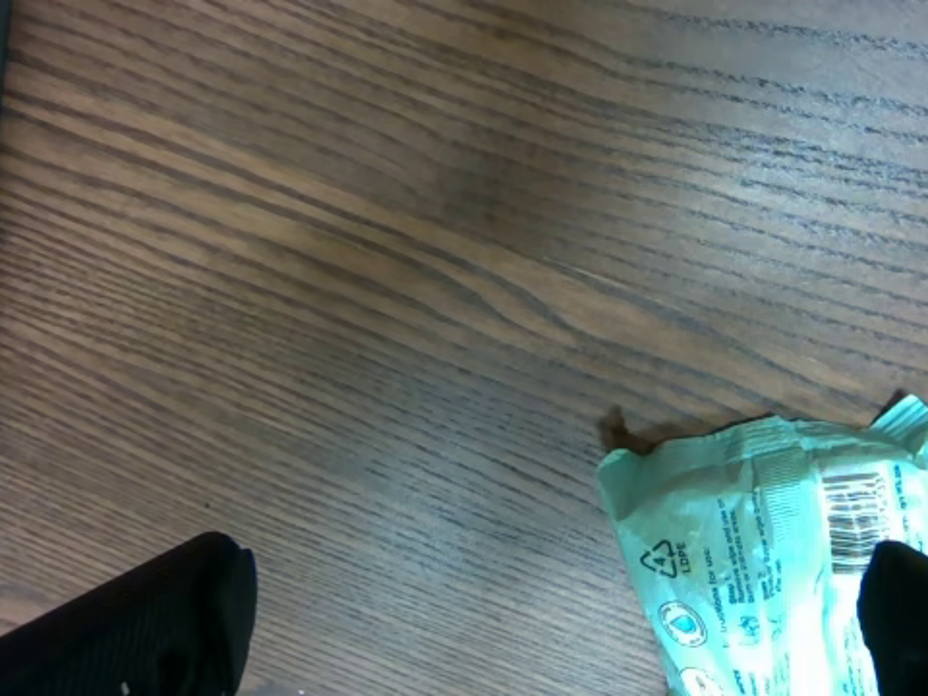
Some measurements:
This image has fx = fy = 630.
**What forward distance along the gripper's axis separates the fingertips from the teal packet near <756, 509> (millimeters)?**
roughly 44 millimeters

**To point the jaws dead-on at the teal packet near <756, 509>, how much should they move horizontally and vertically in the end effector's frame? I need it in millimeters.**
50 millimeters right, then 26 millimeters down

